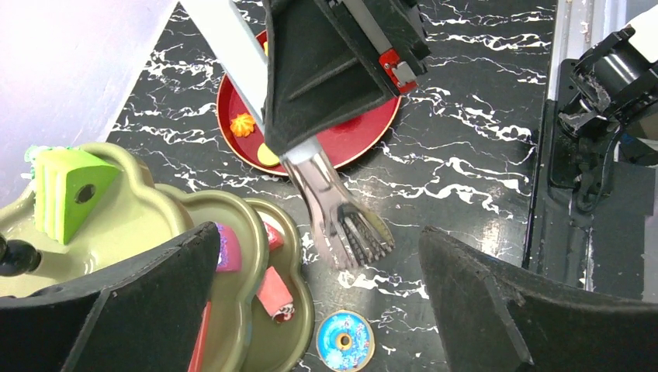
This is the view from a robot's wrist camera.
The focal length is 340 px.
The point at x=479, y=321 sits 91 mm from the camera.
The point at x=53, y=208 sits 246 mm from the camera.
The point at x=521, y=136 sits 464 mm from the camera.
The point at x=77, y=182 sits 241 mm from the camera.
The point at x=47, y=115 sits 538 mm from the camera.
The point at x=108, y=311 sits 72 mm from the camera.
